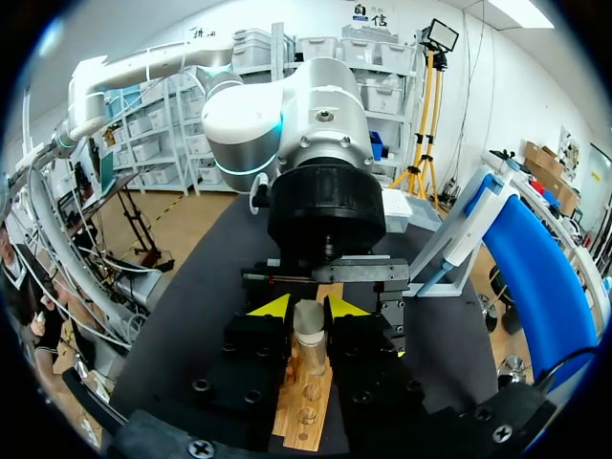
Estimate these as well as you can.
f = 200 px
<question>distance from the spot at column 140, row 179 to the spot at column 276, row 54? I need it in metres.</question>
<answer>2.81 m</answer>
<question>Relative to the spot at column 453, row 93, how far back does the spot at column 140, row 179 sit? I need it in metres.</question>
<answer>0.89 m</answer>
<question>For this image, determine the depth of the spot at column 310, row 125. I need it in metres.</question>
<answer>0.16 m</answer>
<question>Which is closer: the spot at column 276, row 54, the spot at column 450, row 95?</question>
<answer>The spot at column 276, row 54</answer>
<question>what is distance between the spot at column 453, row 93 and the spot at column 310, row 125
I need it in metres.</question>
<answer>2.47 m</answer>
